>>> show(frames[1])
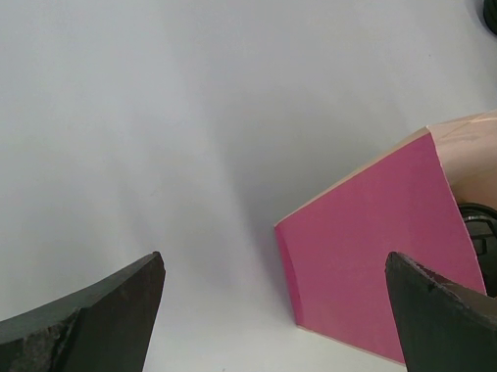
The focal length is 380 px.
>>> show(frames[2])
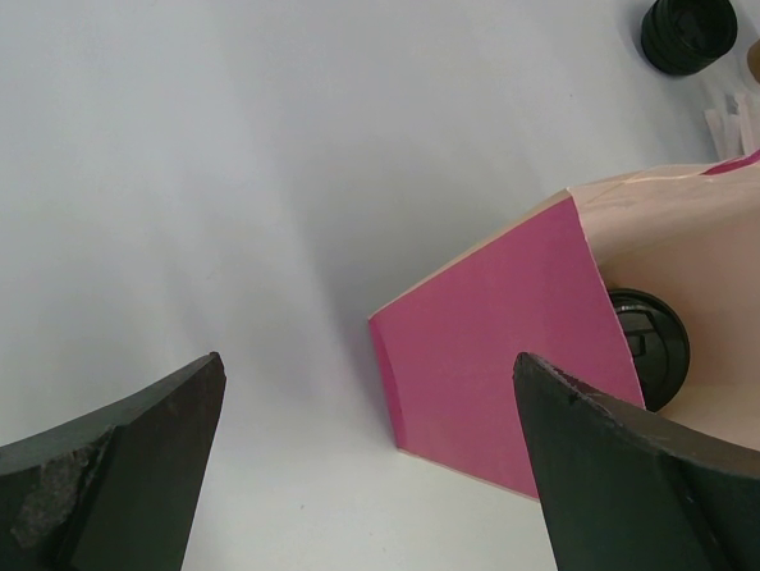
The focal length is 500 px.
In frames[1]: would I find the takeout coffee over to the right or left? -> Right
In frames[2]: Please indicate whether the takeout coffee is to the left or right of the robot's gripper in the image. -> Right
